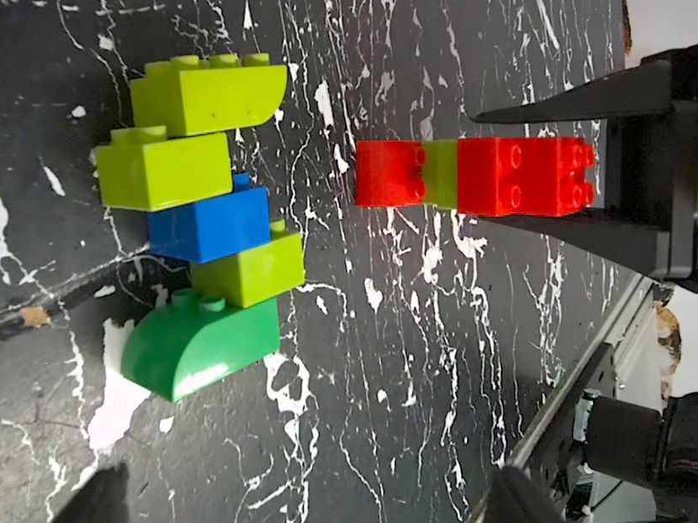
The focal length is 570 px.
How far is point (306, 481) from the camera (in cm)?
26.5
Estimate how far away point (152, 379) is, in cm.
18.1
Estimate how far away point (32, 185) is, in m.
0.173
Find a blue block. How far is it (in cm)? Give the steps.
Pixel: (203, 230)
Opposite edges: (149, 241), (267, 204)
Size in pixels = √((267 - 149)² + (241 - 204)²) = 124 px
Actual size ≈ 4.2 cm
Depth = focal length × actual size / size in pixels = 570 × 4.2 / 124 = 19.3 cm
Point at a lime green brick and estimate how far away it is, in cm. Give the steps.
Pixel: (225, 93)
Opposite edges: (131, 102), (286, 84)
Size in pixels = √((286 - 131)² + (102 - 84)²) = 156 px
Actual size ≈ 5.3 cm
Depth = focal length × actual size / size in pixels = 570 × 5.3 / 156 = 19.4 cm
